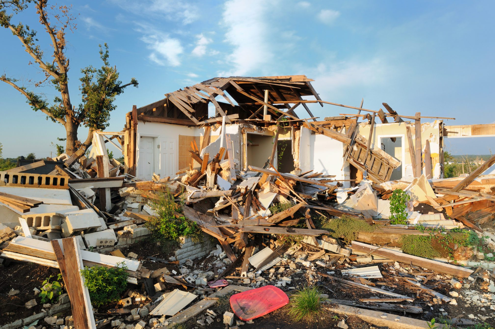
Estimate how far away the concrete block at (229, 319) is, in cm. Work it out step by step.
Edges: (228, 311), (228, 325)
Real size ~ 20.4 cm
Size in pixels = 325 - 311 = 14 px
Focal length ~ 290 px
Depth = focal length * real size / size in pixels = 290 * 20.4 / 14 = 422.6 cm
